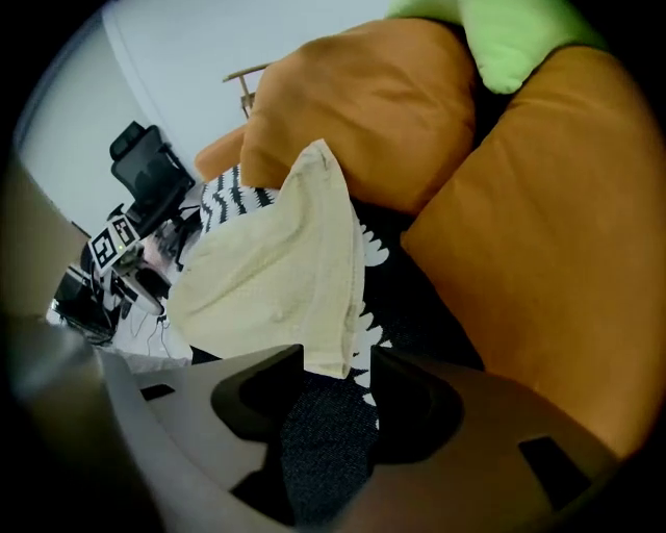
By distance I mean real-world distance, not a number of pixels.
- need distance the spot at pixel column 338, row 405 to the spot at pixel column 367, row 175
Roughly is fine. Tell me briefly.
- Roughly 260 millimetres.
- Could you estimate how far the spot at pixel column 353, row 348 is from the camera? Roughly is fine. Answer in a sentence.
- The camera is 138 millimetres from the spot at pixel column 353, row 348.
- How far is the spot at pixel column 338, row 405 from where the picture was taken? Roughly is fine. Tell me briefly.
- Roughly 110 millimetres from the viewpoint.
